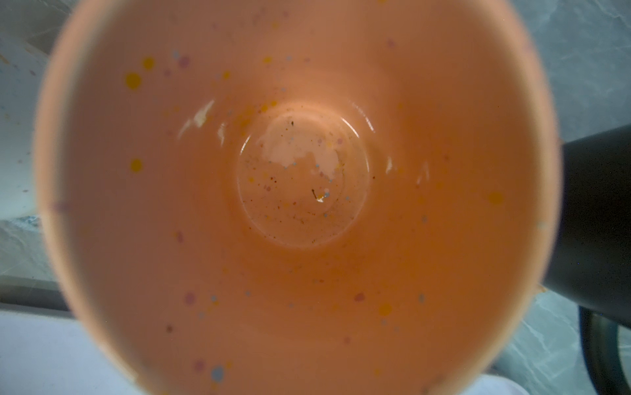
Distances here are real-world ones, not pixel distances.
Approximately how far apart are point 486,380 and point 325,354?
153mm

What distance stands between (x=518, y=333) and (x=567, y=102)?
0.506ft

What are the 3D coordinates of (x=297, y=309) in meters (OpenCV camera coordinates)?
(-0.004, 0.043, 0.087)

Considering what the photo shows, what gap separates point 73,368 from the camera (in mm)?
141

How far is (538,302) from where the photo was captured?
15.2cm

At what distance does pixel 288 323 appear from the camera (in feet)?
0.259

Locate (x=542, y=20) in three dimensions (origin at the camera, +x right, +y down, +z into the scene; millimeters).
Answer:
(165, -112, 156)

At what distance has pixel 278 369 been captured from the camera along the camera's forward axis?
62 millimetres

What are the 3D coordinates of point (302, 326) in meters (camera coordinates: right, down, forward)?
(-0.002, 0.046, 0.080)

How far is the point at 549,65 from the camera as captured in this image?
0.156 meters

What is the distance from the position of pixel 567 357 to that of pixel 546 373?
0.70 inches

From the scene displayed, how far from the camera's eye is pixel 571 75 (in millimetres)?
156

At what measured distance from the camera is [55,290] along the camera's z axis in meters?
0.145

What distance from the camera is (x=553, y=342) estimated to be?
0.497ft

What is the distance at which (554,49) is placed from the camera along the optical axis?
15.6 cm
